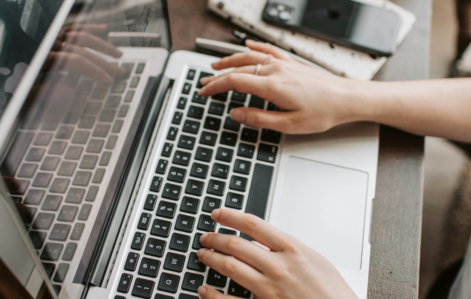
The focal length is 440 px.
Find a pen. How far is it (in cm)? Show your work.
Position in the image: (243, 48)
Edges: (195, 41), (329, 72)
Apparent span = sqrt((329 - 195)**2 + (72 - 41)**2) = 138 px
True span ~ 16.0 cm
Distance from the camera = focal length * true span / apparent span = 440 * 16.0 / 138 = 51.0 cm
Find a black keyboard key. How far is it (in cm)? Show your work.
Position in the image: (259, 192)
Edges: (248, 239), (265, 165)
Apparent span = sqrt((265 - 248)**2 + (239 - 165)**2) = 76 px
True span ~ 7.3 cm
Distance from the camera = focal length * true span / apparent span = 440 * 7.3 / 76 = 42.3 cm
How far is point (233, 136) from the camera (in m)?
0.457
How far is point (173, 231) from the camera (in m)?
0.402
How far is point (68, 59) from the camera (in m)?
0.312
